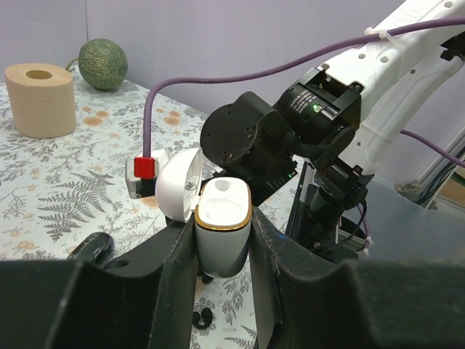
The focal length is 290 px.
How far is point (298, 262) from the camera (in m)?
0.077
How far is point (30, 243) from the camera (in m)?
0.376
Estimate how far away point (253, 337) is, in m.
0.358
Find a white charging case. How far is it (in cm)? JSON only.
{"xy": [222, 236], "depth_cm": 10.6}
